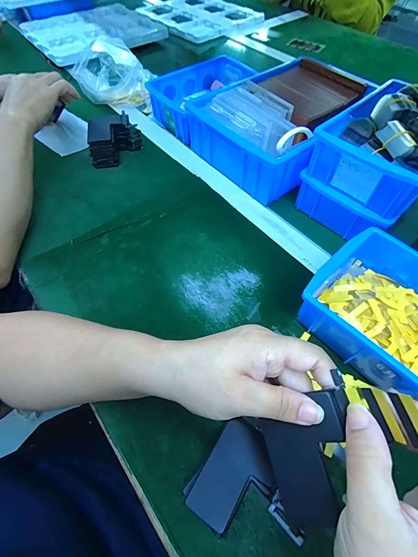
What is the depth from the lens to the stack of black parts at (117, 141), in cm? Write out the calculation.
Opposite edges: (115, 114), (115, 167)
Physical size across the line of sight ≈ 9.1 cm
Apparent size = 167 - 114 = 53 px
Focal length ≈ 280 px
Depth = focal length × physical size / apparent size = 280 × 9.1 / 53 = 48.1 cm
